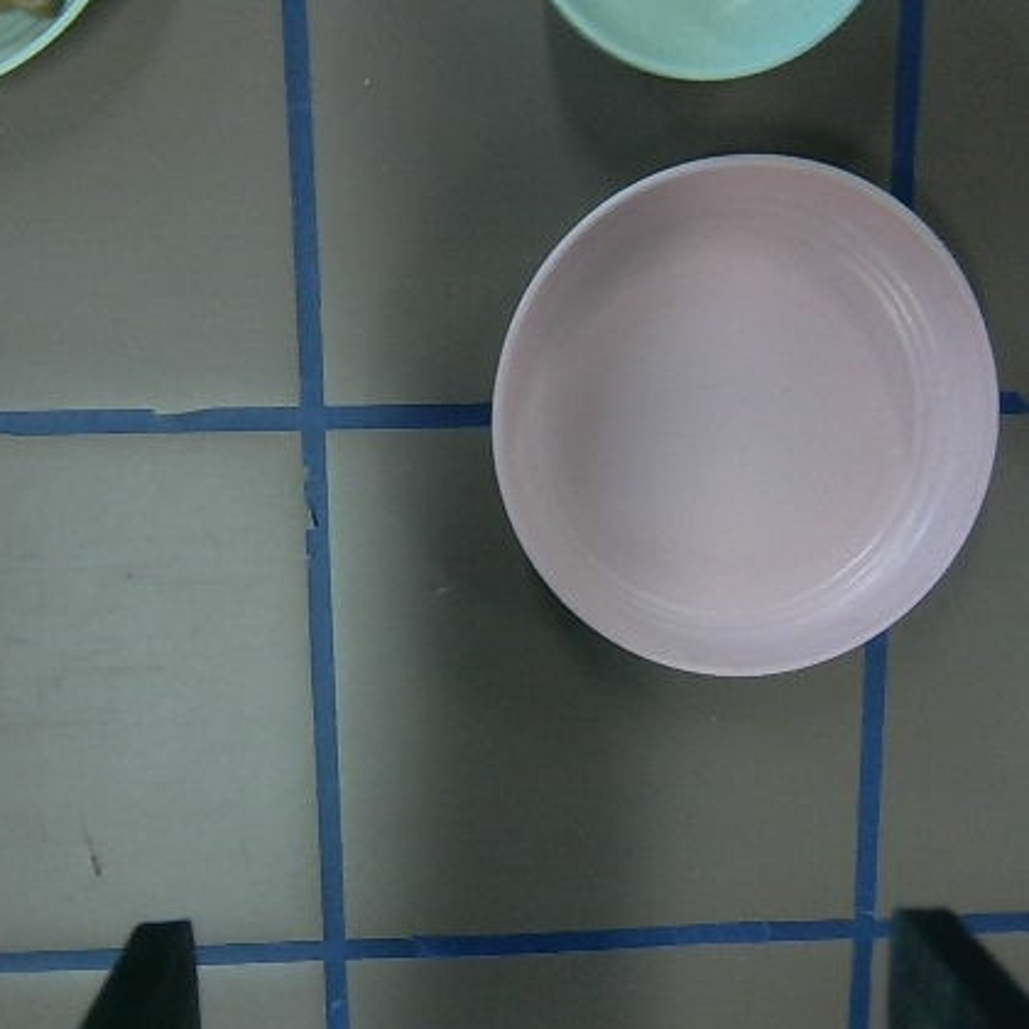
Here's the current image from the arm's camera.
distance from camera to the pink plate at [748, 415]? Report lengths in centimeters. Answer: 46.9 cm
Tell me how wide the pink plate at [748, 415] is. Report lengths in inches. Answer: 7.9 in
